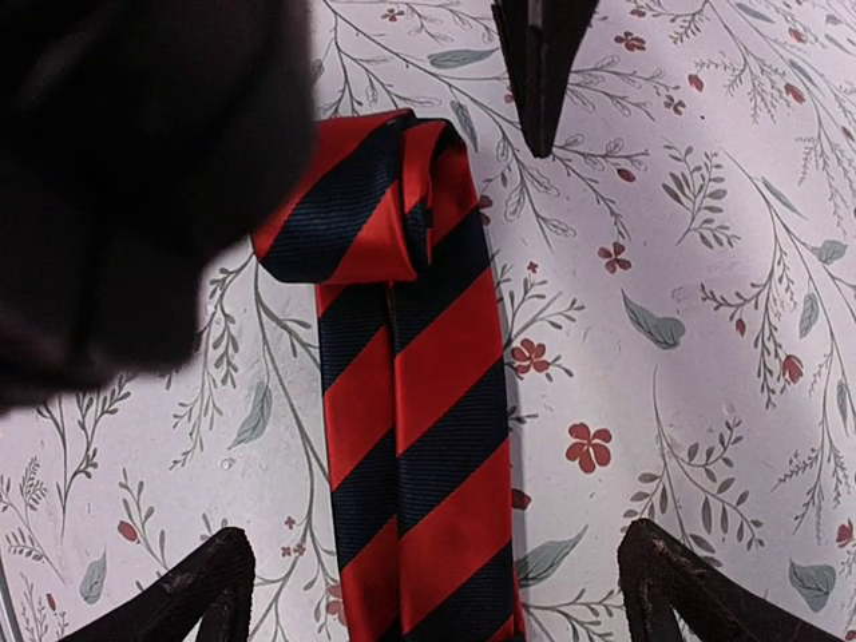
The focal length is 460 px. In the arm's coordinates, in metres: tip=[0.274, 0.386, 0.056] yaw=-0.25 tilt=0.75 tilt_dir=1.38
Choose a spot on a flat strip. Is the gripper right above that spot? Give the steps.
Flat strip: pixel (428, 443)
Going straight down, the gripper lands at: (441, 528)
Error right in the picture: about -0.004 m
Error up in the picture: about 0.026 m
Picture right, in the arm's axes = (cos(yaw), sin(yaw)) = (cos(-0.25), sin(-0.25)) = (0.969, -0.247)
Picture up, in the arm's axes = (-sin(yaw), cos(yaw)) = (0.247, 0.969)
Move = error right * picture right + error up * picture up = -0.004 * (0.969, -0.247) + 0.026 * (0.247, 0.969) = (0.003, 0.026) m
Goal = tip + move = (0.274, 0.386) + (0.003, 0.026) = (0.277, 0.412) m
Distance to move = sqrt(0.003^2 + 0.026^2) = 0.026 m
Lined up (within 0.02 m)? 0.026 >= 0.02, so no
